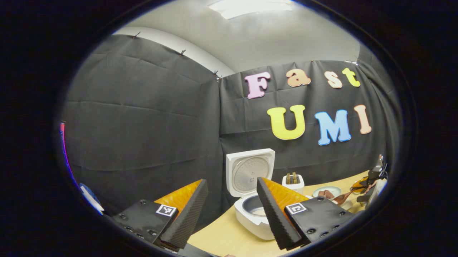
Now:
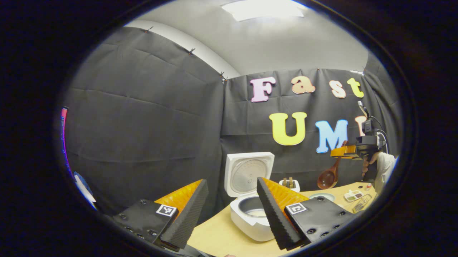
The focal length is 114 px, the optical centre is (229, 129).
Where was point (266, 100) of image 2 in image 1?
[262, 95]
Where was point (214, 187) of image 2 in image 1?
[218, 187]
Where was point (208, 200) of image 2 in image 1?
[211, 200]
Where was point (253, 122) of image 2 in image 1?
[252, 119]
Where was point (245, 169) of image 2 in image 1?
[246, 167]
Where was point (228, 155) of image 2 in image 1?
[227, 155]
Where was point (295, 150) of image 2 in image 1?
[296, 143]
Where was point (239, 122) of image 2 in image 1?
[237, 120]
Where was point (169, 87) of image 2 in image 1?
[163, 91]
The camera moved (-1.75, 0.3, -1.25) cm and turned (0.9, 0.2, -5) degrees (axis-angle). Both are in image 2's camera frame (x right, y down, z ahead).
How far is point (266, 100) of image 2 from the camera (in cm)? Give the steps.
Match in image 1: (262, 95)
Lens distortion: too large to triangulate
Estimated depth: about 109.4 cm
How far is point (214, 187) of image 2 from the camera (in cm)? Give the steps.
Match in image 1: (218, 187)
Lens distortion: too large to triangulate
Estimated depth: about 102.5 cm
